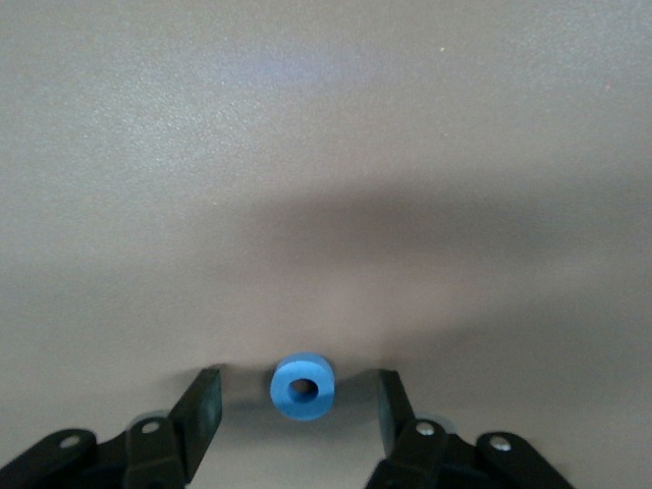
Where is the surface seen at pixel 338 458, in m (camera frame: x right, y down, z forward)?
(0.004, 0.087, 0.161)

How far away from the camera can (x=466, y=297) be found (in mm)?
148

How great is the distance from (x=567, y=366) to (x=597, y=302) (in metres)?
0.03

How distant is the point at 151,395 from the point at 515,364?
0.14m

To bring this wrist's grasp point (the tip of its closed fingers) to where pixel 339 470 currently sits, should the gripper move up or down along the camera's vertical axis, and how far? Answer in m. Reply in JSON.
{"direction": "down", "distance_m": 0.033}

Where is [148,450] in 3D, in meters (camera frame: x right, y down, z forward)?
(-0.048, 0.054, 0.103)

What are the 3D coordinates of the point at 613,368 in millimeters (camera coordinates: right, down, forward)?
(111, 48, 152)

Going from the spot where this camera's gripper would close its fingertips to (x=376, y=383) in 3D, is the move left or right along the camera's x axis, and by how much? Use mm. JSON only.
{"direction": "right", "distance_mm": 30}

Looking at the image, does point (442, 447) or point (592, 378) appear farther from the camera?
point (592, 378)

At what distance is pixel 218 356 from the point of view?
0.15 meters

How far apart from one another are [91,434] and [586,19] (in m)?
0.20

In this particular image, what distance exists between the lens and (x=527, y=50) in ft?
0.43

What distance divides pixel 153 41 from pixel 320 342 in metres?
0.12

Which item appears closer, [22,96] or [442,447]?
[442,447]

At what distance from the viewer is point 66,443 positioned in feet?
0.34

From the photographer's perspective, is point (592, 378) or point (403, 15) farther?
point (592, 378)

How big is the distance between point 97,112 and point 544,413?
0.667ft

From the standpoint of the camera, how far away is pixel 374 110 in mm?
136

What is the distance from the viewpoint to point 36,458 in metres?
0.10

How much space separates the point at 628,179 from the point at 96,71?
0.626 feet

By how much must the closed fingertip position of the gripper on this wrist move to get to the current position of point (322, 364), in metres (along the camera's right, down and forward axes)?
(0.008, -0.015, -0.016)

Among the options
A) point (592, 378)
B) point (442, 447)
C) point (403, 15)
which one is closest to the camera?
point (442, 447)

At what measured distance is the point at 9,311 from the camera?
15.1 cm

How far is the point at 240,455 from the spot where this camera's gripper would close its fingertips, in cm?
3.7

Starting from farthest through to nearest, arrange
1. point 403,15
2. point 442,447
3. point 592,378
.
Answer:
point 592,378
point 403,15
point 442,447

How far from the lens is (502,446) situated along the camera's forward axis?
0.10 m

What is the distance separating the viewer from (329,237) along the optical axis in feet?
0.47
